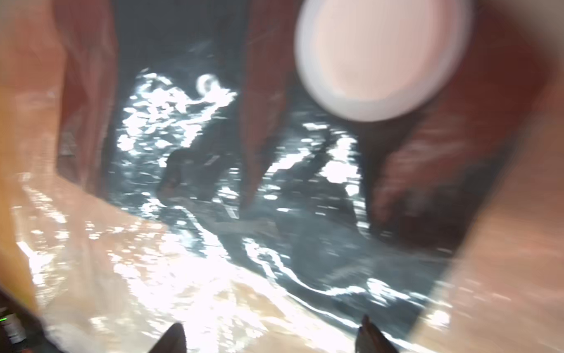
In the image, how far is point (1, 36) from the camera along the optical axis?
10.19 inches

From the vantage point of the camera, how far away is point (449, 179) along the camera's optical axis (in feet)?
0.445

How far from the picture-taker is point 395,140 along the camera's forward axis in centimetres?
14.2

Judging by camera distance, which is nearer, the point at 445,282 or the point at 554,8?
the point at 554,8

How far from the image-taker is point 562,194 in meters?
0.120

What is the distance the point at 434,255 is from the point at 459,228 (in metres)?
0.018

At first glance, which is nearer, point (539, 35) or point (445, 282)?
point (539, 35)

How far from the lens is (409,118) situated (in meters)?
0.137

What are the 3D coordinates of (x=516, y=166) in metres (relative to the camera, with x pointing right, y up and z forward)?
(0.102, 0.004, 0.125)

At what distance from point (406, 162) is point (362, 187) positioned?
0.025 metres

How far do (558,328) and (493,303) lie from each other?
0.025 meters

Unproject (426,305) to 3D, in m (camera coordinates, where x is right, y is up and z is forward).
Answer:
(0.078, -0.065, 0.151)

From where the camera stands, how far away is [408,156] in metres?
0.141

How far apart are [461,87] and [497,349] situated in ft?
0.402

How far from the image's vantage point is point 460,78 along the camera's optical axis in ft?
0.416

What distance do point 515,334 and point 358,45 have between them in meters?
0.152

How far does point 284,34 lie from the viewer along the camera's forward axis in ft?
0.498

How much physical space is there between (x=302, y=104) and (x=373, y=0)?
55 millimetres

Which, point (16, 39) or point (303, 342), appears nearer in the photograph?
point (303, 342)

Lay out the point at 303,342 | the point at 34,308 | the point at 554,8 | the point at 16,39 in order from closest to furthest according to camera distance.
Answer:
the point at 554,8
the point at 303,342
the point at 16,39
the point at 34,308

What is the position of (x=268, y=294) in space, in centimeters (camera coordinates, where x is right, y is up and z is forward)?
(-1.0, -7.7, 19.2)

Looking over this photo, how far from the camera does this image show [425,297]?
150 millimetres

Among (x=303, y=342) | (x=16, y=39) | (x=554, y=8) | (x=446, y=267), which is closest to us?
(x=554, y=8)
